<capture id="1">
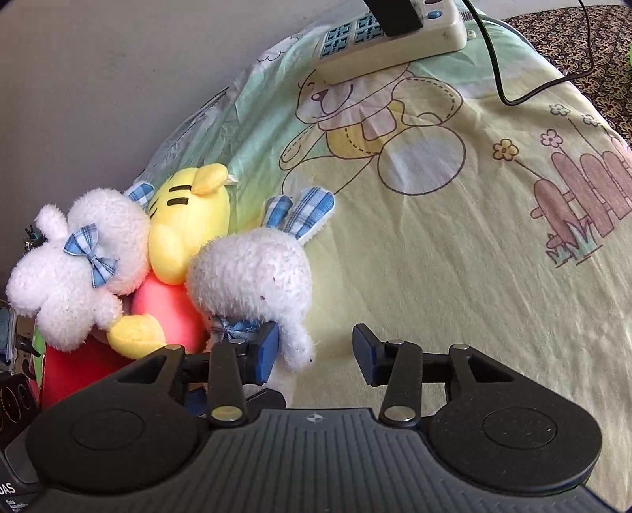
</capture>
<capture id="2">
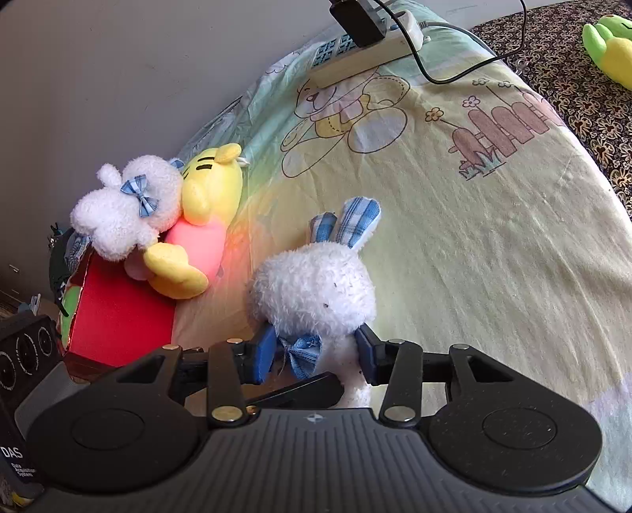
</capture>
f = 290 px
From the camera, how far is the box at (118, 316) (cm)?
28.1 centimetres.
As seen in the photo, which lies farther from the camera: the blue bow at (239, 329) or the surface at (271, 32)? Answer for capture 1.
The surface at (271, 32).
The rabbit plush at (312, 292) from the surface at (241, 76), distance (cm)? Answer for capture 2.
60.5 centimetres.
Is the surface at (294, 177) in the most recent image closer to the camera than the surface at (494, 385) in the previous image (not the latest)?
No.
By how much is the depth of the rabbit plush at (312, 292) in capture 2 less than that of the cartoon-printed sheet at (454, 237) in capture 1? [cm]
2.7 centimetres.
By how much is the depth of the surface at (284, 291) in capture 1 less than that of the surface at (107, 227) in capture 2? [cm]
5.5 centimetres.
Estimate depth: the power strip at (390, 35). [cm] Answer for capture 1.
21.0 centimetres.
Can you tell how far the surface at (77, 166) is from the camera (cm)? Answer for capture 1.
57.0 centimetres.
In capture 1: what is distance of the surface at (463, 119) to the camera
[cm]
17.7 centimetres.
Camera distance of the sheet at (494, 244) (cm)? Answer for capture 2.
15.3 centimetres.
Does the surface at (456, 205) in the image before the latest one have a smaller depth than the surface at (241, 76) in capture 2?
Yes.
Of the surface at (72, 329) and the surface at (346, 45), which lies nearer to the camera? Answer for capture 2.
The surface at (72, 329).
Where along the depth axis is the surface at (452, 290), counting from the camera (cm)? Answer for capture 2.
15.9 centimetres.
